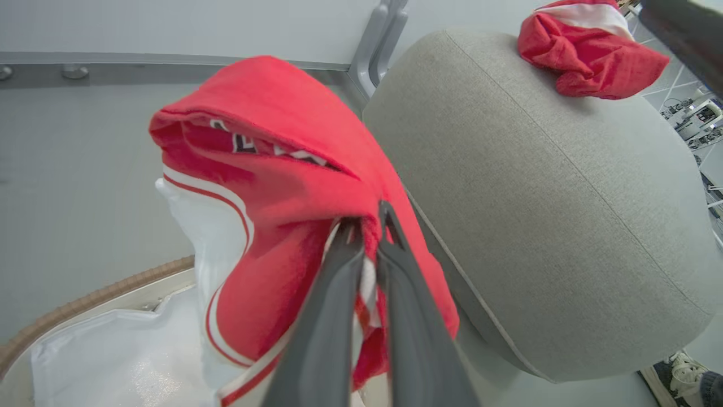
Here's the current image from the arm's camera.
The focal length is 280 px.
Quick one: point x=548, y=210 nearer the lens than point x=69, y=45? (yes/no)
Answer: Yes.
Quick one: point x=515, y=55 nearer the lens than point x=205, y=55? (yes/no)
Answer: Yes.
Quick one: point x=530, y=78 nearer the lens than point x=140, y=61? (yes/no)
Answer: Yes.
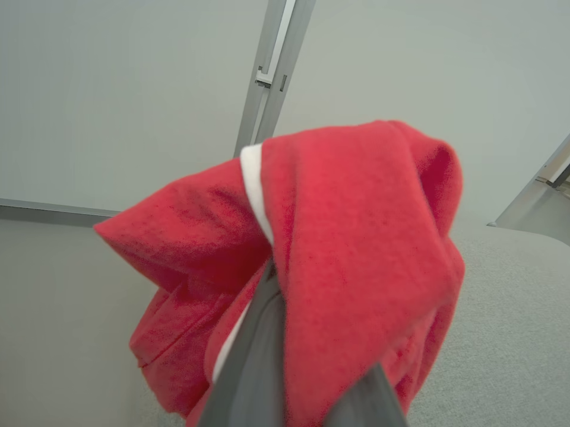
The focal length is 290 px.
Quick one: point x=560, y=186 nearer the lens than point x=569, y=277? (yes/no)
Answer: No.
Quick one: point x=456, y=342 nearer the lens than point x=129, y=137? (yes/no)
Answer: Yes.
Quick one: point x=110, y=357 nearer the lens than point x=533, y=380? (yes/no)
Answer: No.
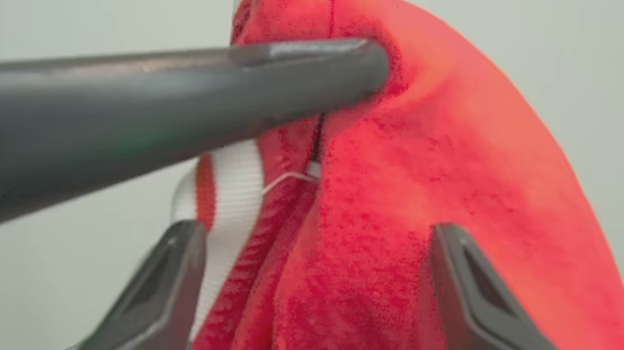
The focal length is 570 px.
Quick one: point x=534, y=43 nearer the lens than point x=59, y=67? (yes/no)
Answer: No.
Quick one: point x=354, y=90 nearer the lens than point x=148, y=281? (yes/no)
Answer: No.
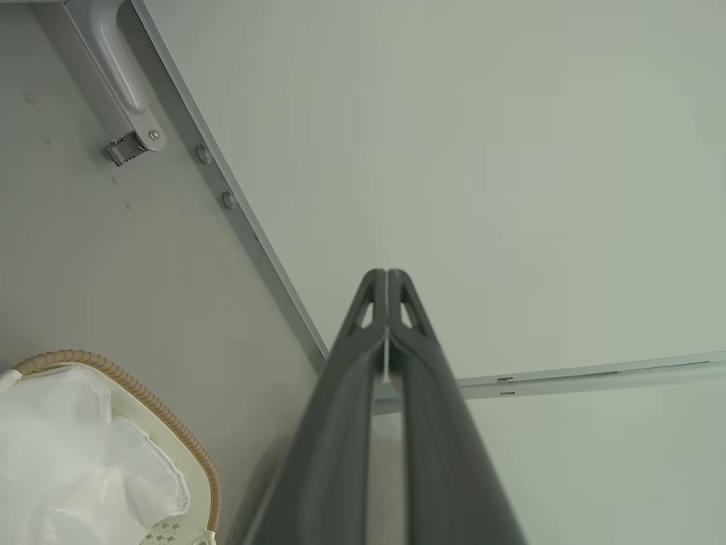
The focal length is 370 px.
Quick one: point x=200, y=462 nearer the lens than point x=547, y=255? (yes/no)
Answer: Yes.
Quick one: point x=437, y=44 nearer the lens than point x=575, y=409? (yes/no)
Answer: Yes.
